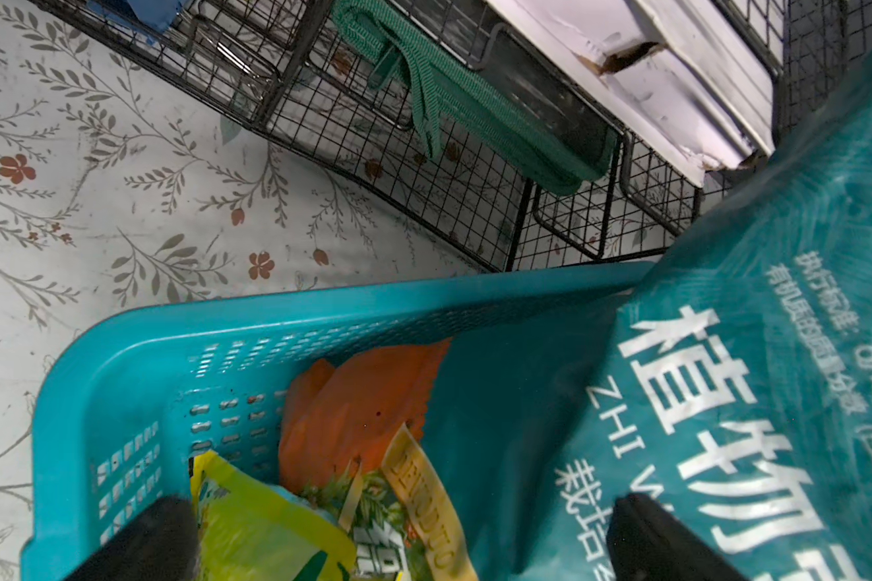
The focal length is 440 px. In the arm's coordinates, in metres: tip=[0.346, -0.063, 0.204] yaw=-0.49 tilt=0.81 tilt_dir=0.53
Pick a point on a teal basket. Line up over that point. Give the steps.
Teal basket: pixel (117, 428)
Where the gripper would land: (240, 416)
Error right in the image ≈ -0.058 m
Error up in the image ≈ 0.007 m, after correcting for the viewing angle (in raw pixels, the point is below the landing spot)
Image right, in the arm's axes = (cos(yaw), sin(yaw)) = (cos(-0.49), sin(-0.49)) = (0.882, -0.471)
Image up, in the arm's axes = (-sin(yaw), cos(yaw)) = (0.471, 0.882)
Move = error right × image right + error up × image up = -0.058 × (0.882, -0.471) + 0.007 × (0.471, 0.882) = (-0.048, 0.033) m
Goal = tip + move = (0.346, -0.063) + (-0.048, 0.033) = (0.298, -0.030) m
Distance to move = √((-0.048)² + 0.033²) = 0.058 m
Lined up to begin with (within 0.02 m)? 0.058 ≥ 0.02, so no
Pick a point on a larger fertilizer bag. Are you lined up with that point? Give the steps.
Larger fertilizer bag: pixel (785, 390)
Where the gripper would land: (240, 416)
Error right in the image ≈ 0.096 m
Error up in the image ≈ 0.023 m
Image right, in the arm's axes = (cos(yaw), sin(yaw)) = (cos(-0.49), sin(-0.49)) = (0.882, -0.471)
Image up, in the arm's axes = (-sin(yaw), cos(yaw)) = (0.471, 0.882)
Move = error right × image right + error up × image up = 0.096 × (0.882, -0.471) + 0.023 × (0.471, 0.882) = (0.096, -0.025) m
Goal = tip + move = (0.346, -0.063) + (0.096, -0.025) = (0.442, -0.088) m
Distance to move = √(0.096² + (-0.025)²) = 0.099 m
Lined up (within 0.02 m)? 0.099 ≥ 0.02, so no
